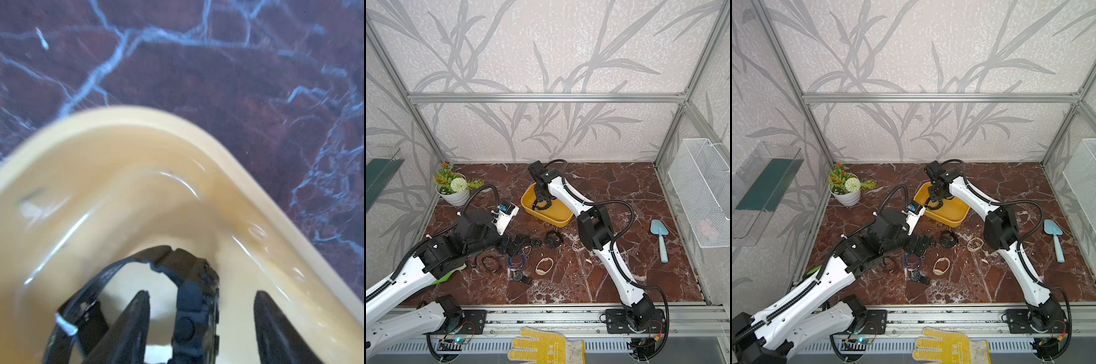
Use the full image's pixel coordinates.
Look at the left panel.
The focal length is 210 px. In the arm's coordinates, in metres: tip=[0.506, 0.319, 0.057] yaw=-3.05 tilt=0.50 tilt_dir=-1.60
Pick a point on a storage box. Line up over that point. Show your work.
Storage box: pixel (136, 126)
Spot straight below the gripper: (201, 300)
Offset right in the image ≈ -0.025 m
Offset up in the image ≈ 0.068 m
Image right, in the arm's axes = (cos(yaw), sin(yaw)) = (cos(-3.05), sin(-3.05)) = (-0.996, -0.091)
Image up, in the arm's axes = (-sin(yaw), cos(yaw)) = (0.091, -0.996)
Move = offset right · image right + offset up · image up = -0.025 · (-0.996, -0.091) + 0.068 · (0.091, -0.996) = (0.031, -0.065) m
Goal = tip + move = (0.506, 0.319) + (0.031, -0.065) = (0.537, 0.254) m
Distance to move = √(0.031² + (-0.065)²) = 0.072 m
Already lined up (within 0.02 m)? 0.072 ≥ 0.02, so no
